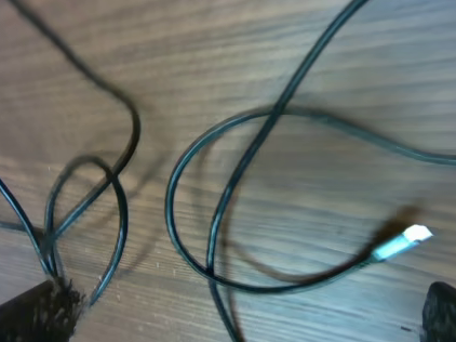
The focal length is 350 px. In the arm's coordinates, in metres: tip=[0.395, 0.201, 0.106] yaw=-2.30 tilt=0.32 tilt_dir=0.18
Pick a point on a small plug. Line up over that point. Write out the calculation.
Small plug: pixel (417, 232)
Where the gripper would land: (306, 186)
Offset right in the image ≈ 0.059 m
Offset up in the image ≈ -0.017 m
Image right, in the arm's axes = (cos(yaw), sin(yaw)) = (cos(-2.30), sin(-2.30)) = (-0.666, -0.746)
Image up, in the arm's axes = (-sin(yaw), cos(yaw)) = (0.746, -0.666)
Move = offset right × image right + offset up × image up = 0.059 × (-0.666, -0.746) + (-0.017) × (0.746, -0.666) = (-0.052, -0.033) m
New position = tip + move = (0.395, 0.201) + (-0.052, -0.033) = (0.343, 0.168) m
Length of the move = √((-0.052)² + (-0.033)²) = 0.062 m
Lined up already (within 0.02 m)? 0.062 ≥ 0.02, so no
